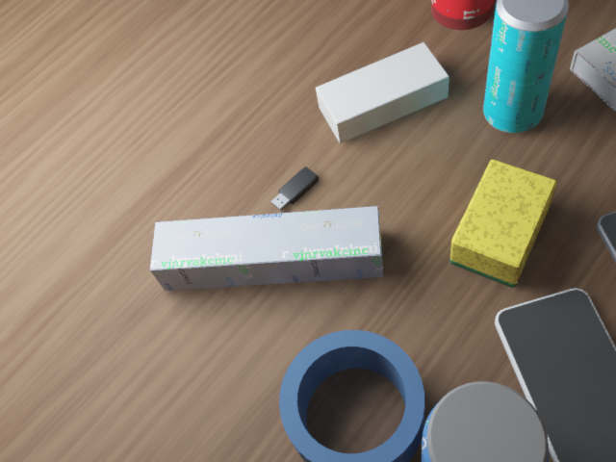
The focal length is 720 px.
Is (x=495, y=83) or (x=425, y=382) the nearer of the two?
(x=425, y=382)

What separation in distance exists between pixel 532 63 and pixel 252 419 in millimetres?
353

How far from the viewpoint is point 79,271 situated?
25.10 inches

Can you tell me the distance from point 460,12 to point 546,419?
0.39 m

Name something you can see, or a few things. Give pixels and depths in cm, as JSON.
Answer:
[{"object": "can", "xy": [523, 62], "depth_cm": 56.5}, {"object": "box", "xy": [268, 248], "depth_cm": 57.7}, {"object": "USB stick", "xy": [295, 188], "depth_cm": 64.1}]

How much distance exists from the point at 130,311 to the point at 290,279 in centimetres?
14.0

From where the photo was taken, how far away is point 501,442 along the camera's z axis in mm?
420

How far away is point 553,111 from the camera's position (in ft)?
2.15

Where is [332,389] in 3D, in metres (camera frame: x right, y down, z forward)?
(0.019, 0.122, 0.555)

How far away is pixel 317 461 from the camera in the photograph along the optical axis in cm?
48.3

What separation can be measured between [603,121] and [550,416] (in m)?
0.28

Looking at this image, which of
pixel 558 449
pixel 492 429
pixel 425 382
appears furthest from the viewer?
pixel 425 382

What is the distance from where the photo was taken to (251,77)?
0.72 metres

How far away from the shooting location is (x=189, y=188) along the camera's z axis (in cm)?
66.7

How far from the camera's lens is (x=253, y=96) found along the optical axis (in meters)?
0.71

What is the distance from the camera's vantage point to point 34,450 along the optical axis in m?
0.56

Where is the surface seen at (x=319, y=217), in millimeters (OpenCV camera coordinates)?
(9, -11, 585)

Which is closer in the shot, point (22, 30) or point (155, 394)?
point (155, 394)
